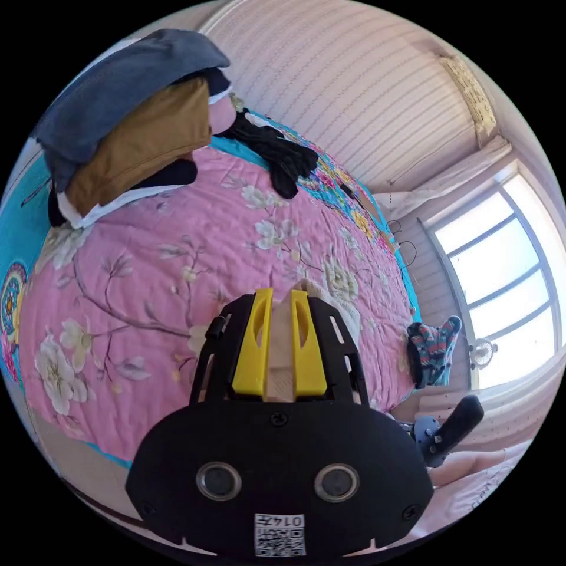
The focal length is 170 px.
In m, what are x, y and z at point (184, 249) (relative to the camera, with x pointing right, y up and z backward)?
(-0.189, 0.074, -0.273)

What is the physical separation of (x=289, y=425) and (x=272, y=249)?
403mm

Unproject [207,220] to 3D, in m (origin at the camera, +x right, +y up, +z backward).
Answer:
(-0.172, 0.150, -0.325)

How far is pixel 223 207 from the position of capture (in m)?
0.366

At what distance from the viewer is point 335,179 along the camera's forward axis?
102.7cm

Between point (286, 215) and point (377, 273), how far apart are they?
0.539 meters

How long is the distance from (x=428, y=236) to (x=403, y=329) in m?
1.588

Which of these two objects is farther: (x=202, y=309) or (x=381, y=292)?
(x=381, y=292)

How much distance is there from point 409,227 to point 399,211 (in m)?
0.246

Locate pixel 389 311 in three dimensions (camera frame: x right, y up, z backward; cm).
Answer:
(50.1, -11.0, -70.9)

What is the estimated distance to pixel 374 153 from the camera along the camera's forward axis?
1.304m

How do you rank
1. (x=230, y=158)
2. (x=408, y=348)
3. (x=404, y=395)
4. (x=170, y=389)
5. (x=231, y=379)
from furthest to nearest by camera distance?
1. (x=408, y=348)
2. (x=404, y=395)
3. (x=230, y=158)
4. (x=170, y=389)
5. (x=231, y=379)

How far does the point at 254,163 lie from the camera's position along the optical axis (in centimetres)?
53.0

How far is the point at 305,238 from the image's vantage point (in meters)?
0.512

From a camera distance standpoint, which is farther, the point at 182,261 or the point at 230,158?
the point at 230,158

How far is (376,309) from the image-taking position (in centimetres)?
62.5

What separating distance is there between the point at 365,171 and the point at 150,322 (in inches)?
88.79

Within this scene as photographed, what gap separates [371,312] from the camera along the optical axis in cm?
59.9

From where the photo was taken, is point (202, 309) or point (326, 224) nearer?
point (202, 309)

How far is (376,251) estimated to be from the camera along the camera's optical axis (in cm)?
88.9

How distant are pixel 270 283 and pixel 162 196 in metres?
0.328

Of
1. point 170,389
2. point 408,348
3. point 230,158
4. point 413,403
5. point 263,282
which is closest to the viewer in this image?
point 170,389

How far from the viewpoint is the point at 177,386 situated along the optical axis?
7.63 inches
